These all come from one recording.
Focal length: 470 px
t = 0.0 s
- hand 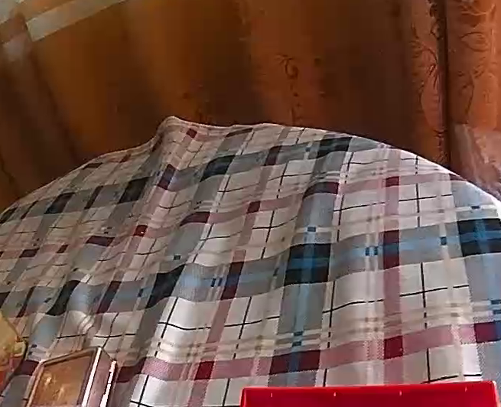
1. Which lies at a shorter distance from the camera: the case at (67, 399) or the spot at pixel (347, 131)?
case at (67, 399)
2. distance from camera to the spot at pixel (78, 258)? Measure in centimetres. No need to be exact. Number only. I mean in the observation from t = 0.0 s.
30
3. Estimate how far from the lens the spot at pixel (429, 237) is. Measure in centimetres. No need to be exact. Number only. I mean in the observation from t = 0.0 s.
20
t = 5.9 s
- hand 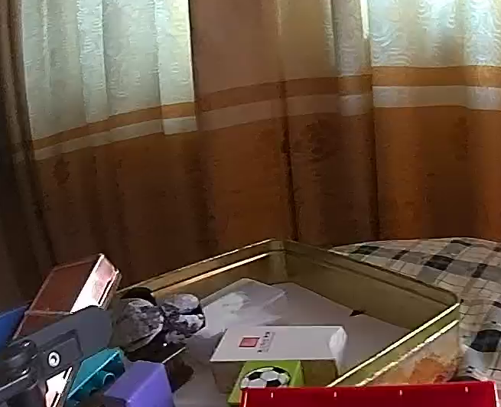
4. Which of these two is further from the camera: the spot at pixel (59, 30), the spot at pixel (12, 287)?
spot at pixel (12, 287)
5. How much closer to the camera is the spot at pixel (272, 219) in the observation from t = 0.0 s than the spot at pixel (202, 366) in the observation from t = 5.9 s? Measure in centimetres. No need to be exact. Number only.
5
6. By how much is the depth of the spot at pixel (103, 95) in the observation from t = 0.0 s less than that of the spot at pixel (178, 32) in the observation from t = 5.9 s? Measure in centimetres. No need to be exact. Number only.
28
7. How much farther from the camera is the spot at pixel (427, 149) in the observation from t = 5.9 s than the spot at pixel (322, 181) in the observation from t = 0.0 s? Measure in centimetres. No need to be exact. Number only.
44
